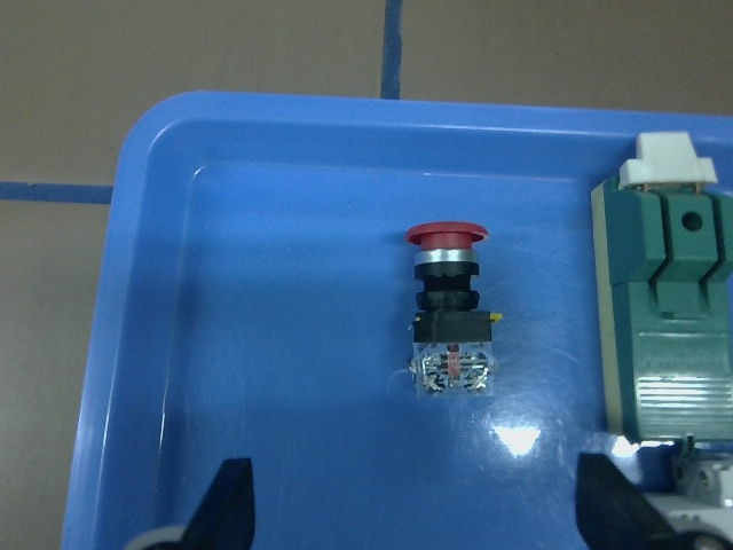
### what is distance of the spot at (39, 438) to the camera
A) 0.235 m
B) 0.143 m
A)

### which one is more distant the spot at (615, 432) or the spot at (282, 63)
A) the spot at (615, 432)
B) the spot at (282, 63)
B)

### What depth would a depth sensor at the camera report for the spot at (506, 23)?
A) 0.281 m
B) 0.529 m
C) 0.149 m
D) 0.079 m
A)

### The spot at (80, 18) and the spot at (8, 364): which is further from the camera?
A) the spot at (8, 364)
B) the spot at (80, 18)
B)

